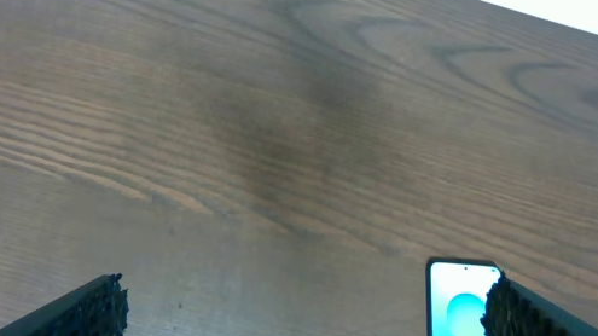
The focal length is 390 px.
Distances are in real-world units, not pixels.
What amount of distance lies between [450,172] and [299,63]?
20.2cm

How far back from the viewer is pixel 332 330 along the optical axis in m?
0.351

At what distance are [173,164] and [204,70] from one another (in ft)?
0.356

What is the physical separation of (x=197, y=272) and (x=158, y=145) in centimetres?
12.8

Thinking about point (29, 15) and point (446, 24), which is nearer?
point (29, 15)

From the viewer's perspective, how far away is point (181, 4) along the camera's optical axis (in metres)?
0.439

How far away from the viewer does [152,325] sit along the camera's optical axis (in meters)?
0.334

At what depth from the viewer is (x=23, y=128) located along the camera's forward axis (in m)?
0.372

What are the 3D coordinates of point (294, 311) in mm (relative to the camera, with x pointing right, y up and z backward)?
(-4, -128, -352)

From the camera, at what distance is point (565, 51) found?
1.618ft

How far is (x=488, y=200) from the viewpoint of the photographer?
1.350 feet

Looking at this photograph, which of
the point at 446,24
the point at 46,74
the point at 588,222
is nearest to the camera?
the point at 46,74

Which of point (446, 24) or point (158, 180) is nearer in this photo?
point (158, 180)

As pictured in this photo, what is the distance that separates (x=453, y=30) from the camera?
478 millimetres

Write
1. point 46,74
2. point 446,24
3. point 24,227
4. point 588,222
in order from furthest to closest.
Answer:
1. point 446,24
2. point 588,222
3. point 46,74
4. point 24,227

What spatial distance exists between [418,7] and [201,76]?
0.282 meters

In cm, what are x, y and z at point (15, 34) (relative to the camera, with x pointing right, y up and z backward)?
(-29.0, 13.6, -40.2)

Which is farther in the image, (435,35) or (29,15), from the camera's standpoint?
(435,35)

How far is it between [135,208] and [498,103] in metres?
0.410

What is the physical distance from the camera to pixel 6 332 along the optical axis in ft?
0.224

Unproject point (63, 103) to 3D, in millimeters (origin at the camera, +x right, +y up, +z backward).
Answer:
(-229, 63, -385)

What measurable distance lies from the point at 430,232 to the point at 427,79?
17.8 cm

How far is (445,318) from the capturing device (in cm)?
36.0
